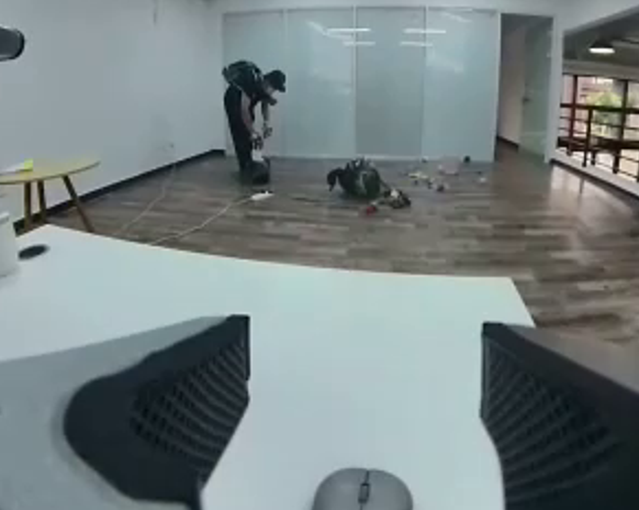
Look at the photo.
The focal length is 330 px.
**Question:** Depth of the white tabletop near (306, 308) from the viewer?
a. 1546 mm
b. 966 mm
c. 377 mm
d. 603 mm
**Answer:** c.

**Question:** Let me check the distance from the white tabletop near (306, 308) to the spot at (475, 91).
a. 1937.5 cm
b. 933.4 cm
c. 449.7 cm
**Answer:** c.

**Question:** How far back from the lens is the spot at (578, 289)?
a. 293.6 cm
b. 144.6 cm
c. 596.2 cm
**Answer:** b.

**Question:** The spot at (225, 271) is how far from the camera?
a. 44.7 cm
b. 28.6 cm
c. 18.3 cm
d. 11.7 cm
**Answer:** a.

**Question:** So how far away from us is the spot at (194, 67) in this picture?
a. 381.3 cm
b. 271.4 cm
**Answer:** a.

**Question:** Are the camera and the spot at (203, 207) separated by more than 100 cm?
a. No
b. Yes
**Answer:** b.

